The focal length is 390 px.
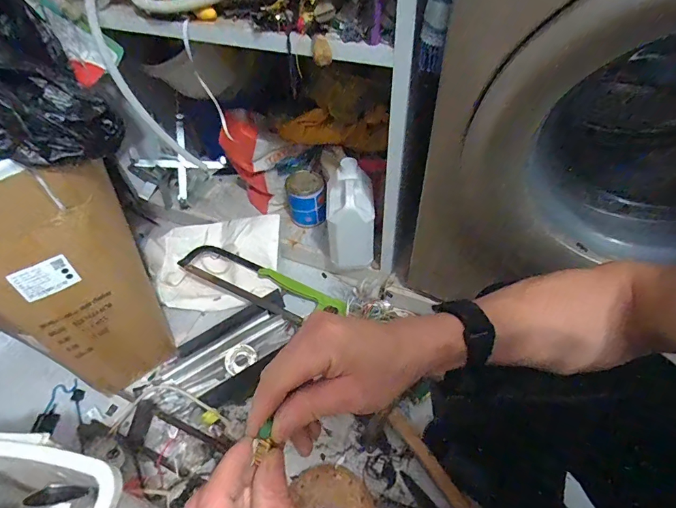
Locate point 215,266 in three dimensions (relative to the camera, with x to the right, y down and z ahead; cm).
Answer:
(-32.2, 3.2, 101.5)

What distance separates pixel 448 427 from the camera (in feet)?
2.467

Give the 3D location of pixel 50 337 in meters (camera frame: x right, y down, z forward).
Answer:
(-0.513, 0.149, 0.690)

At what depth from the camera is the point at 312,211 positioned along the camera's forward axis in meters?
1.008

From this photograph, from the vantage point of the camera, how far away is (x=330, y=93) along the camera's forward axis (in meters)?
0.891

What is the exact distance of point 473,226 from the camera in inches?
27.58

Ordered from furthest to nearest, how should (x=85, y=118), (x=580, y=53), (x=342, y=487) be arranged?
(x=342, y=487) → (x=85, y=118) → (x=580, y=53)

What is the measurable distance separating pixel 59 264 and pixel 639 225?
93.3 centimetres

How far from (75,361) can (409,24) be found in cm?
84.5

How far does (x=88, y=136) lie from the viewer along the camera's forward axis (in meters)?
0.587

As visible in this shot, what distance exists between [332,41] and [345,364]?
1.693 feet

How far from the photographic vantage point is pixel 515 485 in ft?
2.323

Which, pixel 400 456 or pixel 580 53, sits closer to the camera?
pixel 580 53

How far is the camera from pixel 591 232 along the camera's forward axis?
0.597 metres

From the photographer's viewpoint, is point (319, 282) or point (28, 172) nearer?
point (28, 172)

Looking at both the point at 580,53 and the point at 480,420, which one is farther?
the point at 480,420

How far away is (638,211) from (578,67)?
27.8 cm

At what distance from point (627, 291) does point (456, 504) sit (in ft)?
1.785

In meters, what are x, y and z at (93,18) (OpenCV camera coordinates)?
(-0.438, -0.421, 0.682)

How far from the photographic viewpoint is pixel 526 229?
2.150 ft

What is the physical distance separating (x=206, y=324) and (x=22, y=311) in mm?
392

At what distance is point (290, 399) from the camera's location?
25.9cm

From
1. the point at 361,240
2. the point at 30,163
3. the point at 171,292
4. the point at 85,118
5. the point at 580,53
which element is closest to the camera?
the point at 580,53
